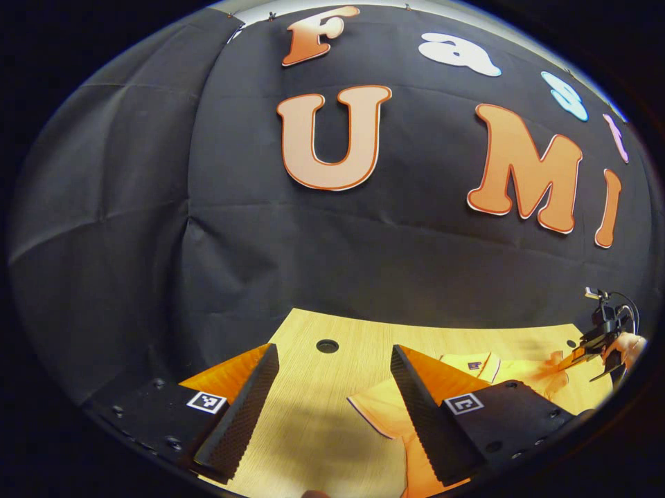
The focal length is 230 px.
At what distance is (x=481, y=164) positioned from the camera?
0.376 m

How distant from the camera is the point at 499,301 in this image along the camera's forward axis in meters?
0.464

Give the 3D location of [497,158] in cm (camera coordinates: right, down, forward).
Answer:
(36.2, -23.3, 34.9)

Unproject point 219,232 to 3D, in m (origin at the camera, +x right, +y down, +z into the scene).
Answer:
(-0.322, -0.054, 0.575)

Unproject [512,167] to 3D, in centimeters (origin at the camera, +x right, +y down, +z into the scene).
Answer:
(40.1, -21.4, 34.0)

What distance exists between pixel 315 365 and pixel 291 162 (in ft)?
1.726

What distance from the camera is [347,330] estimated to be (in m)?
0.534

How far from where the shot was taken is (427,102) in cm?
35.8

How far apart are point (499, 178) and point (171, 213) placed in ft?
2.734

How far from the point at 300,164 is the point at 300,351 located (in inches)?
19.29

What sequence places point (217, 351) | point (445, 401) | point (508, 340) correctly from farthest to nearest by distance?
point (217, 351) > point (508, 340) > point (445, 401)

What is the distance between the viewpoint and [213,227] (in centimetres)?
57.0

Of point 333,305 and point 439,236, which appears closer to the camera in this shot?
point 439,236

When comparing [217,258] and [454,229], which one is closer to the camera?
[454,229]

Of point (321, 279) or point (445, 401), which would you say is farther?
point (321, 279)

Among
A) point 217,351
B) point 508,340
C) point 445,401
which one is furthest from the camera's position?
point 217,351

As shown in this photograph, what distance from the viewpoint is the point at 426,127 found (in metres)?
0.385

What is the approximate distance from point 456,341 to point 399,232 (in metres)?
0.363

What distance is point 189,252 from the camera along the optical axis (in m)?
0.567

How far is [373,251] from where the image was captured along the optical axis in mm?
523

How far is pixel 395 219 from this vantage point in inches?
18.95

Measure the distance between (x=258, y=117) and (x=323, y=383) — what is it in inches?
28.02

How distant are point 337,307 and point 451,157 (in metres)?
0.526
